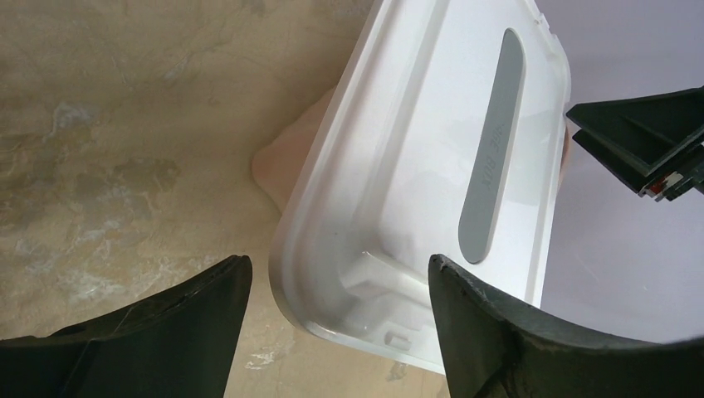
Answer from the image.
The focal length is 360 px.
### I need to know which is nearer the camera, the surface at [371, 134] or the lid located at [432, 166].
surface at [371, 134]

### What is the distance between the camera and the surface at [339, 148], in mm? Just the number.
142

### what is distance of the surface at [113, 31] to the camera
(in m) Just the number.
0.220

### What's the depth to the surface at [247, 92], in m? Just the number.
0.281

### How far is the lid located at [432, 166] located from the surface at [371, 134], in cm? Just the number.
4.3

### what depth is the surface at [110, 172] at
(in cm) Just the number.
21.6

